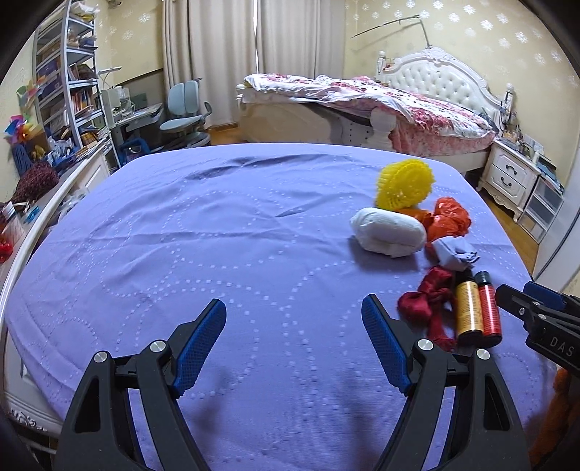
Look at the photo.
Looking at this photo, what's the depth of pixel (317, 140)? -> ~99.4 cm
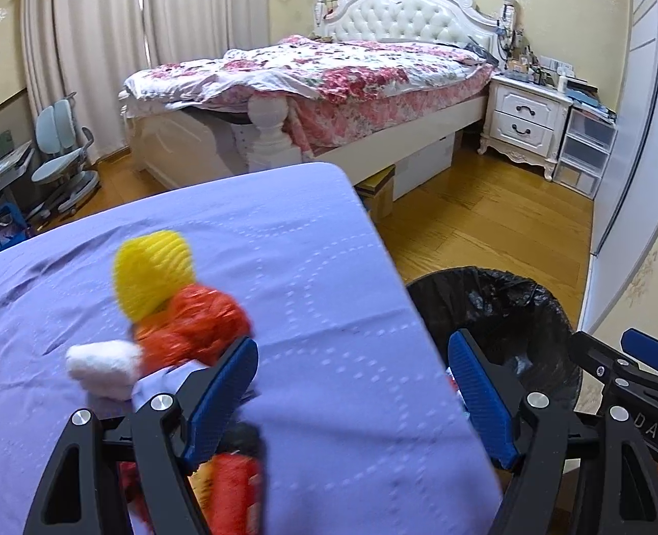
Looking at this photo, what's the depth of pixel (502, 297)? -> ~38.5 cm
